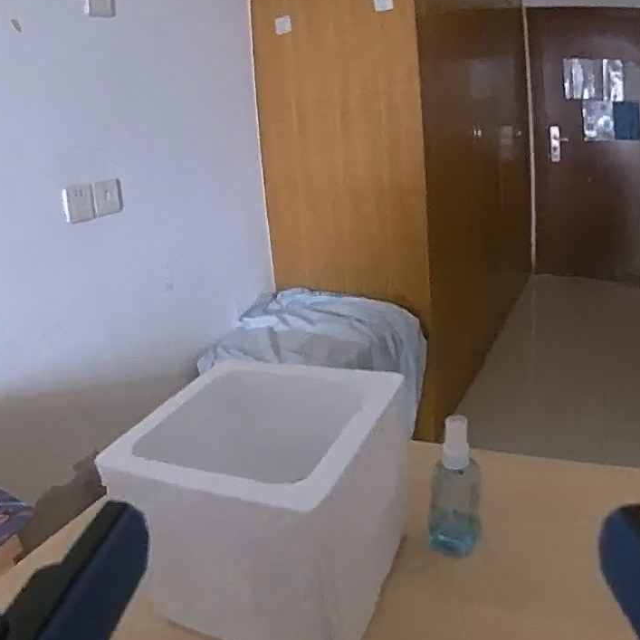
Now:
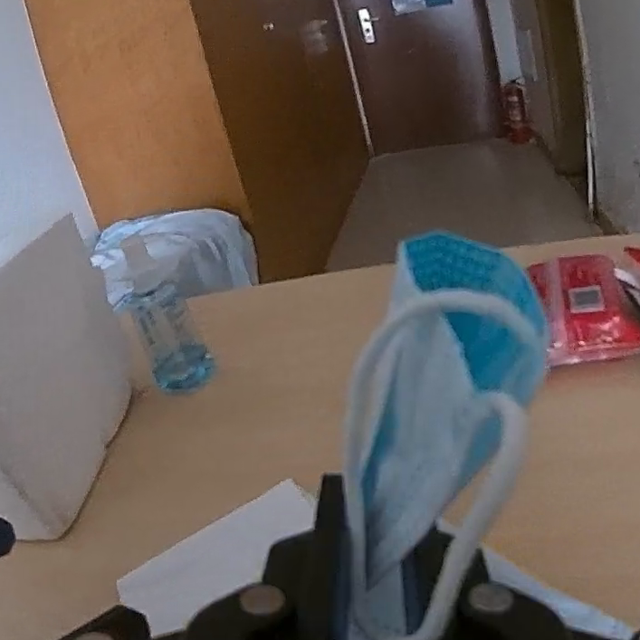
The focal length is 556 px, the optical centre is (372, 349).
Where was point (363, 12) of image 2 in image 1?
[554, 129]
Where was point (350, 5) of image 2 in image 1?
[543, 120]
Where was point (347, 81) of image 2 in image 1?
[526, 194]
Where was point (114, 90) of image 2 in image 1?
[324, 160]
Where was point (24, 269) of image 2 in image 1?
[373, 437]
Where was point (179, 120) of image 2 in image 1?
[383, 209]
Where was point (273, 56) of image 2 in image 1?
[474, 162]
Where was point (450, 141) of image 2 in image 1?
[608, 275]
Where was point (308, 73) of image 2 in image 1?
[498, 183]
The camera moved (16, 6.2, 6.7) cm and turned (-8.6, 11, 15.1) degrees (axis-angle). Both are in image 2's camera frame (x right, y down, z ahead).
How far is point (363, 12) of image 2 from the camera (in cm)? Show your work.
Same point in image 1: (554, 129)
Lens distortion: too large to triangulate
Depth ≈ 334.8 cm
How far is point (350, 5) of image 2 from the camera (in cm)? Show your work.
Same point in image 1: (543, 120)
Lens distortion: too large to triangulate
Depth ≈ 332.9 cm
